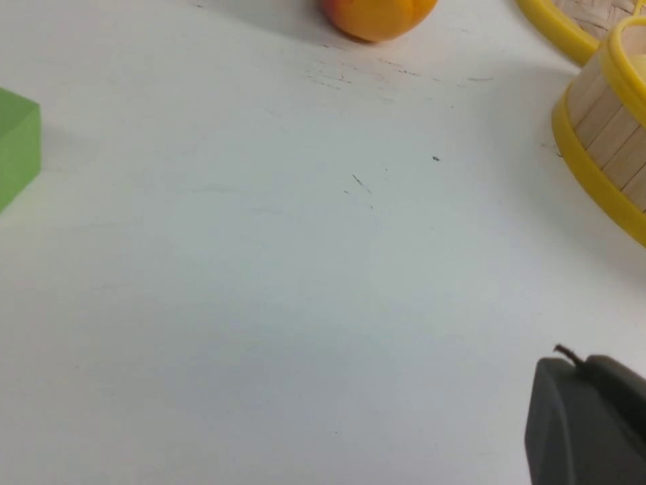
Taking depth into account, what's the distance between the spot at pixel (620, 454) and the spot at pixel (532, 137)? The distance of the spot at pixel (620, 454) from the spot at pixel (532, 137) is about 34.6 cm.
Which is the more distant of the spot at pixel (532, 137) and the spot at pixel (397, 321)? In terms of distance to the camera, between the spot at pixel (532, 137) and the spot at pixel (397, 321) the larger belongs to the spot at pixel (532, 137).
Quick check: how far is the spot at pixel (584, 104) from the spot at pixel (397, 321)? The straight-line distance between the spot at pixel (584, 104) and the spot at pixel (397, 321) is 22.9 cm.
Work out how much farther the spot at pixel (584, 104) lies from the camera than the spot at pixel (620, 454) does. From the viewpoint, the spot at pixel (584, 104) is farther than the spot at pixel (620, 454) by approximately 30.6 cm.
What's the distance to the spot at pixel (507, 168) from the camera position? The spot at pixel (507, 168) has a depth from the camera of 36.6 cm.
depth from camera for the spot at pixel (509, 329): The picture puts the spot at pixel (509, 329) at a depth of 27.4 cm.
